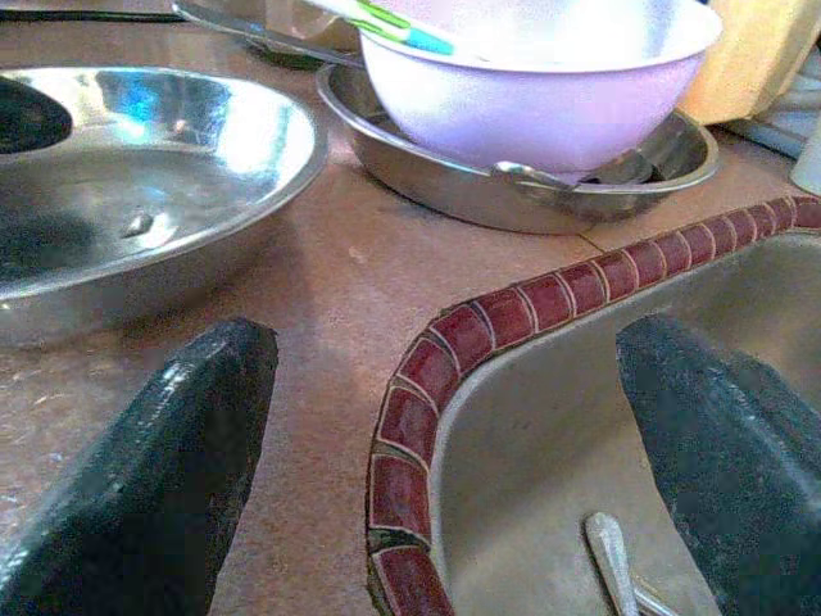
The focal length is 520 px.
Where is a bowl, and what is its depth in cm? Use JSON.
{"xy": [583, 76], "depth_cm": 16.3}
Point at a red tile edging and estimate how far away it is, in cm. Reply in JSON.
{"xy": [482, 326], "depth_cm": 16.7}
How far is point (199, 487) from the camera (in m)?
0.066
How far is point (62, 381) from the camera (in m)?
0.126
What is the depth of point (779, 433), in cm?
6.3
